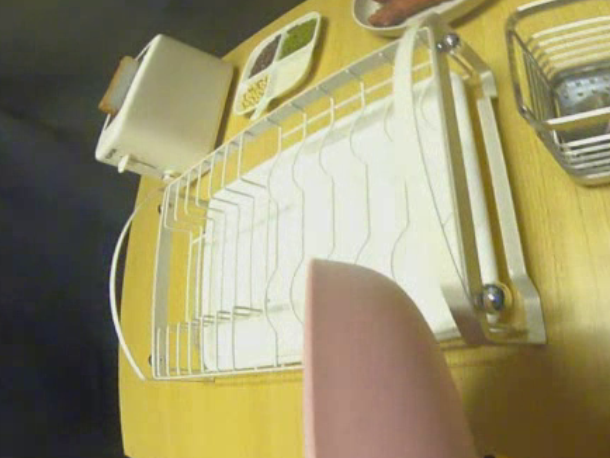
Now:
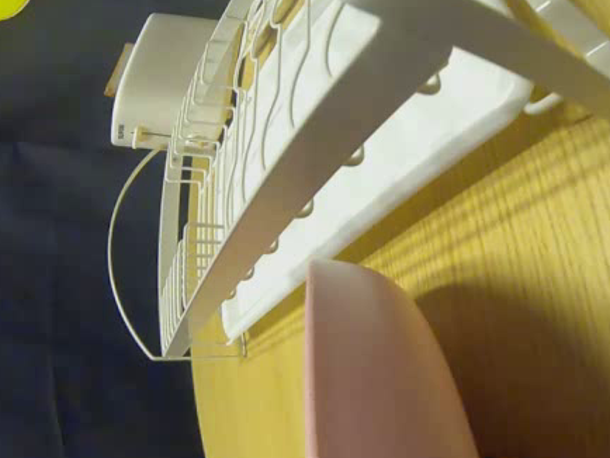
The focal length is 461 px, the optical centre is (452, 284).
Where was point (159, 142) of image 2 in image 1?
[143, 170]
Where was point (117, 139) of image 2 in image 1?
[103, 158]
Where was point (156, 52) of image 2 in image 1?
[160, 82]
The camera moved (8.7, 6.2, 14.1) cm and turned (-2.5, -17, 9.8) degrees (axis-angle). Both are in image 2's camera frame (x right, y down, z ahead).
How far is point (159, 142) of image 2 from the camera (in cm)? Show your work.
Match in image 1: (143, 170)
Lens distortion: too large to triangulate
Depth ≈ 48.2 cm
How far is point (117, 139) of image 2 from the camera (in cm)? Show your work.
Match in image 1: (103, 158)
Lens distortion: too large to triangulate
Depth ≈ 45.3 cm
